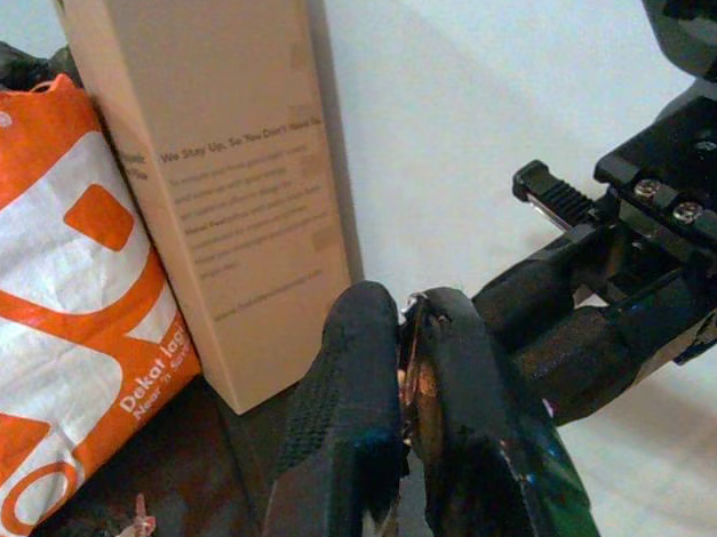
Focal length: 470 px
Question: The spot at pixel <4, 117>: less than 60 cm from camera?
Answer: yes

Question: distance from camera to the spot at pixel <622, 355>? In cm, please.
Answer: 10.5 cm

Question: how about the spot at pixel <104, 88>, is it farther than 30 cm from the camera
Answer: yes

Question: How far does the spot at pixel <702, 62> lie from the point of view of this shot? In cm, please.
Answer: 11.2 cm

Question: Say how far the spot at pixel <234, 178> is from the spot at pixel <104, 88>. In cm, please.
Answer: 13.2 cm

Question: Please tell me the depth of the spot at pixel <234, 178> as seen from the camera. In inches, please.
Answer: 16.8 in

